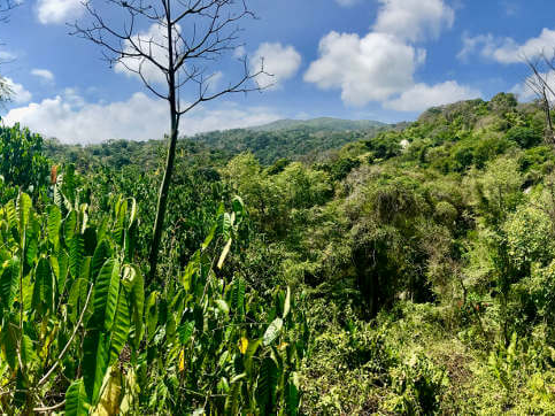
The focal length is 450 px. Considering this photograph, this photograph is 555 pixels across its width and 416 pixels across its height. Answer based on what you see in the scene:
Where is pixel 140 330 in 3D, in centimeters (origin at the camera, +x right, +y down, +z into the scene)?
(-30, 28, 114)

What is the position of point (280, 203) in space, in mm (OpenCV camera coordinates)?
(255, -148, 15859)

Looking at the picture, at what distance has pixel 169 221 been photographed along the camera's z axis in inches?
322

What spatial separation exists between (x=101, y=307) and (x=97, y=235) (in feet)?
1.30

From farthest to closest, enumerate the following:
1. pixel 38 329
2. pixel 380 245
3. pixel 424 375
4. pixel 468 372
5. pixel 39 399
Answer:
pixel 380 245, pixel 468 372, pixel 424 375, pixel 38 329, pixel 39 399

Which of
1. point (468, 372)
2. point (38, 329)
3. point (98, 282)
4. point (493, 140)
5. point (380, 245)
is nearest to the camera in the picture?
point (98, 282)

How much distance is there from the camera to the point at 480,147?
84.5ft

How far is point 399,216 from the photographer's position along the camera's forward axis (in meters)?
16.0

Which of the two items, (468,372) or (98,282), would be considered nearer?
(98,282)

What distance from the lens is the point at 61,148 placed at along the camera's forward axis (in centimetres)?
3177

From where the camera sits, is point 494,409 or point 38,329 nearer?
point 38,329

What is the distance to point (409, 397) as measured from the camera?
4545 mm

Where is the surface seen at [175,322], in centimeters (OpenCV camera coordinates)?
(-29, 35, 147)

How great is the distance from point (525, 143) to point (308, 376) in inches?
1092

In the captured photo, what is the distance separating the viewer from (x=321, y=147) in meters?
65.6

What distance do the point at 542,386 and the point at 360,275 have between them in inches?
407

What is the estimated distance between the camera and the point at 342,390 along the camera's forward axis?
4626 mm

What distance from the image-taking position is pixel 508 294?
10149mm

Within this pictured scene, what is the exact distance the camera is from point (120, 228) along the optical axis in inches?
62.4

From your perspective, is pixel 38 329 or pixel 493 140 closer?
pixel 38 329

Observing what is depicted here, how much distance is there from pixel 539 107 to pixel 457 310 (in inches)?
234

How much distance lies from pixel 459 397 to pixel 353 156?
27014mm

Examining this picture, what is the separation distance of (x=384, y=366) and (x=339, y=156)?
29816 millimetres
